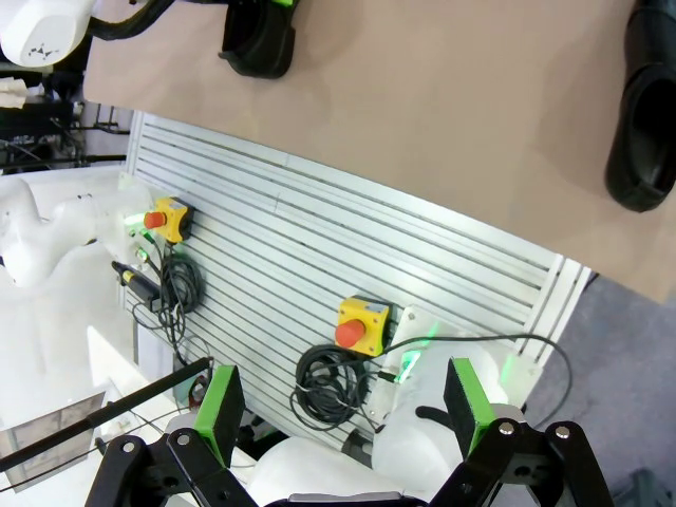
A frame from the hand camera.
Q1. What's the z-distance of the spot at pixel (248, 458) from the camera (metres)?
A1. The depth is 0.76 m.

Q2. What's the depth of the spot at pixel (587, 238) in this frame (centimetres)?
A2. 35 cm from the camera.

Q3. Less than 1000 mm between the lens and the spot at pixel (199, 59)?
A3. yep

